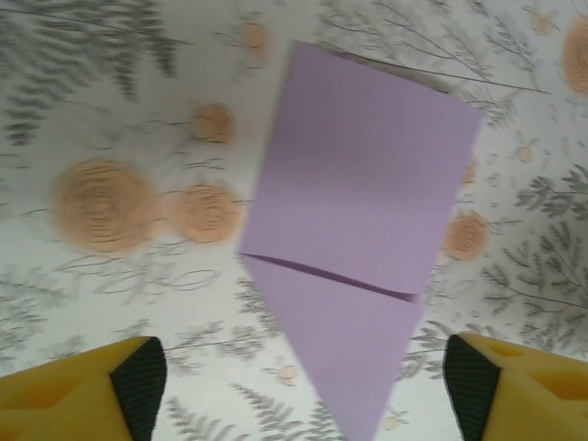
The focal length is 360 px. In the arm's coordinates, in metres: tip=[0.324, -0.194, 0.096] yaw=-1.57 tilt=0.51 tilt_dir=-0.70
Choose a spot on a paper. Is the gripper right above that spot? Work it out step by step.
Paper: pixel (358, 211)
Spot straight below the gripper: (244, 283)
Offset right in the picture ≈ 0.059 m
Offset up in the picture ≈ 0.032 m
Picture right, in the arm's axes = (cos(yaw), sin(yaw)) = (cos(-1.57), sin(-1.57)) = (0.001, -1.000)
Picture up, in the arm's axes = (-sin(yaw), cos(yaw)) = (1.000, 0.001)
Move = offset right × picture right + offset up × picture up = 0.059 × (0.001, -1.000) + 0.032 × (1.000, 0.001) = (0.032, -0.059) m
Goal = tip + move = (0.324, -0.194) + (0.032, -0.059) = (0.356, -0.253) m
Length of the move = √(0.032² + (-0.059)²) = 0.067 m
Lined up (within 0.02 m)? 0.067 ≥ 0.02, so no
